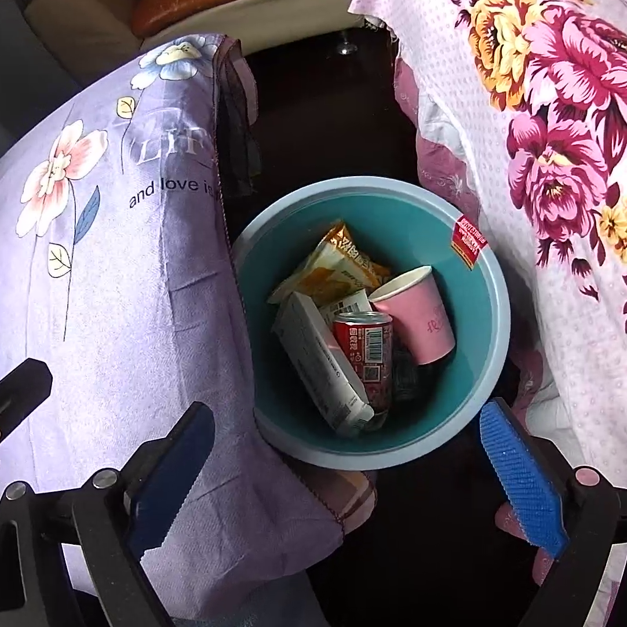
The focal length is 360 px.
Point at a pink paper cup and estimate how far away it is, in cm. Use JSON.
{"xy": [409, 297], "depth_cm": 33.7}
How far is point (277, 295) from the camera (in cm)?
35.8
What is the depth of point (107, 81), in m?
0.334
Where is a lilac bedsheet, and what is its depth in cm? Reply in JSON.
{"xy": [87, 250], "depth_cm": 25.0}
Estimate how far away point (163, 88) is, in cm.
29.4
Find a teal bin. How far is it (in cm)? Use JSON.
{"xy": [397, 221], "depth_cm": 32.7}
